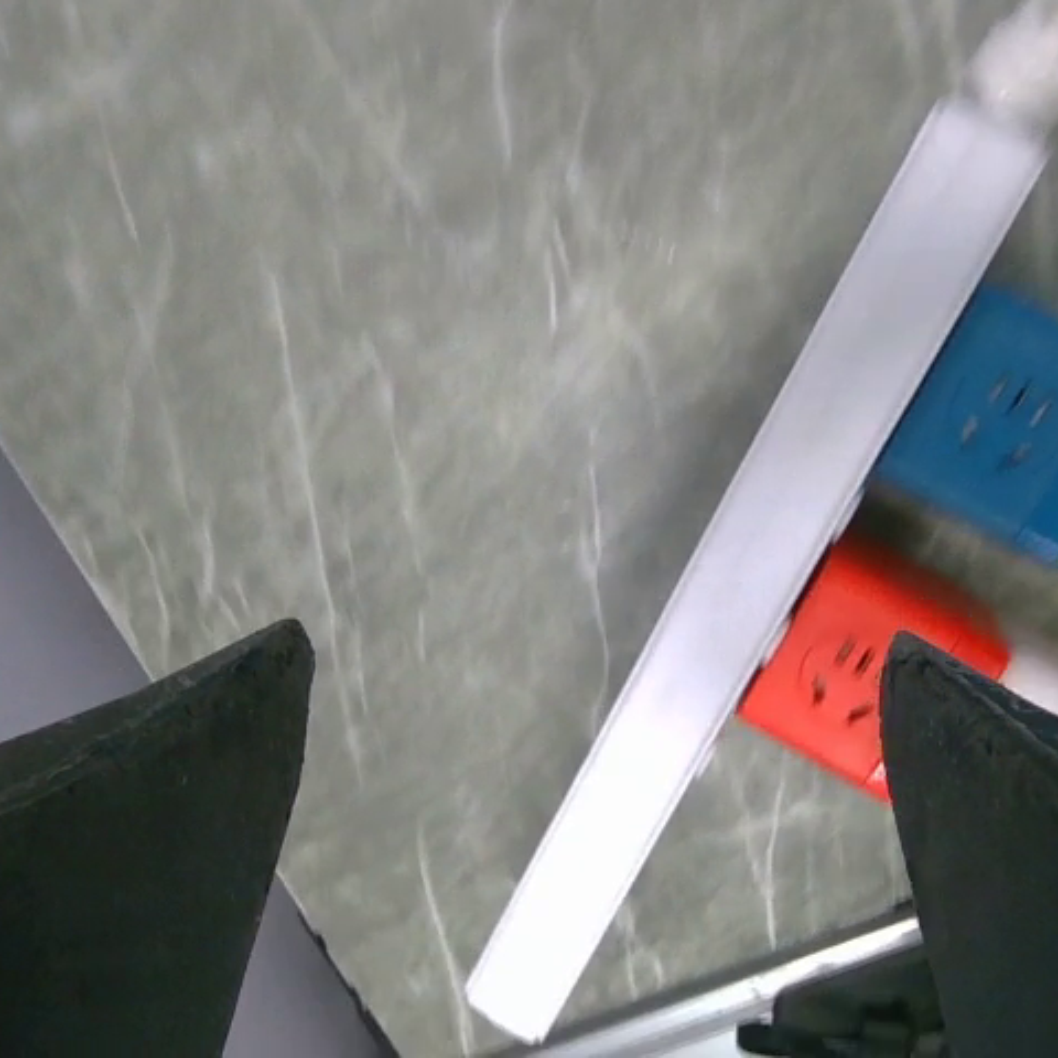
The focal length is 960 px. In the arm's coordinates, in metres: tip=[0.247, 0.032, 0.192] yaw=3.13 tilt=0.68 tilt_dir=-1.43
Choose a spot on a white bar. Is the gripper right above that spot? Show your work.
White bar: pixel (970, 166)
Where the gripper would land: (688, 468)
Gap right in the image ≈ 0.072 m
Gap up in the image ≈ 0.088 m
Image right, in the arm's axes = (cos(yaw), sin(yaw)) = (cos(3.13), sin(3.13)) = (-1.000, 0.012)
Image up, in the arm's axes = (-sin(yaw), cos(yaw)) = (-0.012, -1.000)
Move = gap right × image right + gap up × image up = 0.072 × (-1.000, 0.012) + 0.088 × (-0.012, -1.000) = (-0.073, -0.087) m
Goal = tip + move = (0.247, 0.032) + (-0.073, -0.087) = (0.174, -0.055) m
Length of the move = √((-0.073)² + (-0.087)²) = 0.114 m
Lined up (within 0.02 m)? 0.114 ≥ 0.02, so no
